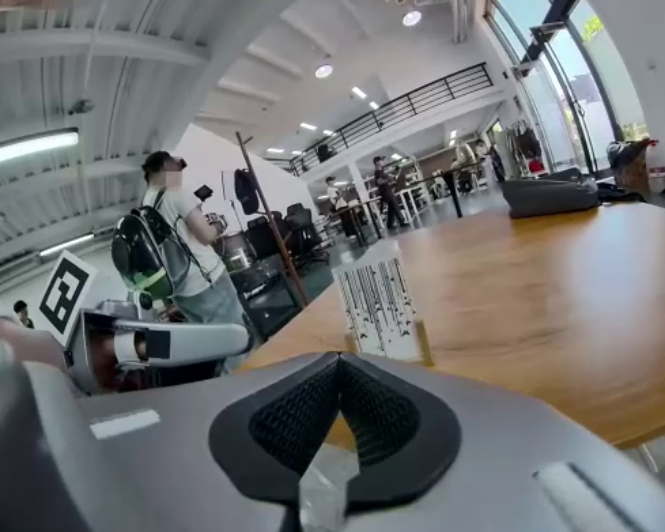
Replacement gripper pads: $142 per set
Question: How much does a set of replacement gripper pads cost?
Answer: A set of replacement gripper pads costs $142.

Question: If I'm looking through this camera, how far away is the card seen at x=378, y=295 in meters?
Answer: 0.253 m

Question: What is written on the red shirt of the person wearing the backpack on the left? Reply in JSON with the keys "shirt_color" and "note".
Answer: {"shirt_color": "white", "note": "The shirt is white or very pale, not red, and no writing can be made out on it."}

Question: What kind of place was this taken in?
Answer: It was taken in a large indoor workspace with white walls, a high ceiling and a railed upper level.

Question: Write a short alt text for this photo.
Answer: A wide-angle view over a gripper with black textured fingers shows a table and several people in a bright, open workspace.

